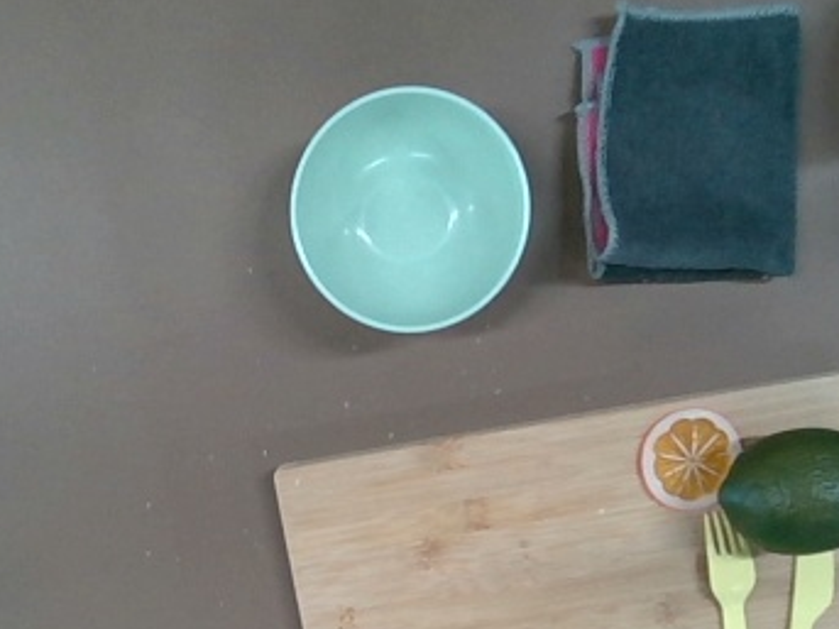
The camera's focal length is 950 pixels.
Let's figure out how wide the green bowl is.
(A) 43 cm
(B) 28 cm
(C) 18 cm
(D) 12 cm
(D) 12 cm
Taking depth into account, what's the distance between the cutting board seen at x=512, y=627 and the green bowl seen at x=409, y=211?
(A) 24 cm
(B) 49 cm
(A) 24 cm
